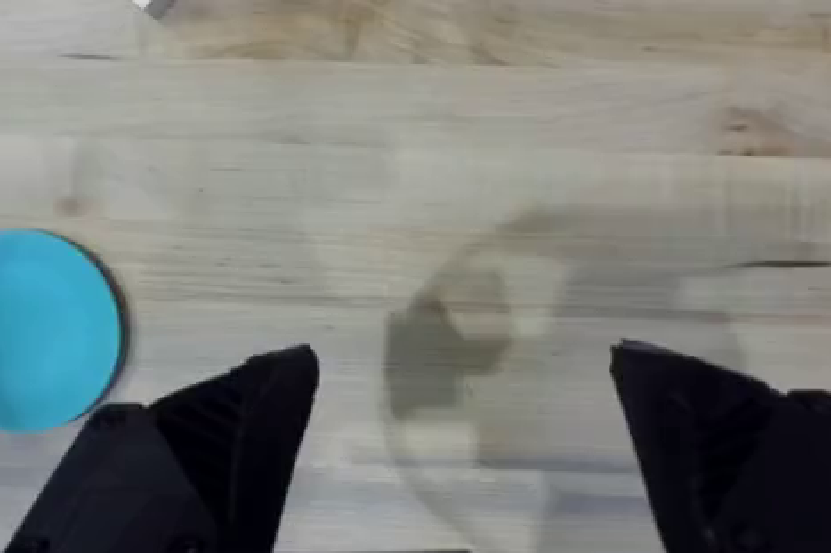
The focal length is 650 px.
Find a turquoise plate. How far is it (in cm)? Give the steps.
Location: (27, 329)
Opposite edges: (23, 230), (23, 431)
Apparent size = 431 − 230 = 201 px
Actual size ≈ 11.5 cm
Depth = focal length × actual size / apparent size = 650 × 11.5 / 201 = 37.2 cm
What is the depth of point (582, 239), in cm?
36.0
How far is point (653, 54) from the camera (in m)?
0.353
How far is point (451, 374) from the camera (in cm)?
36.7
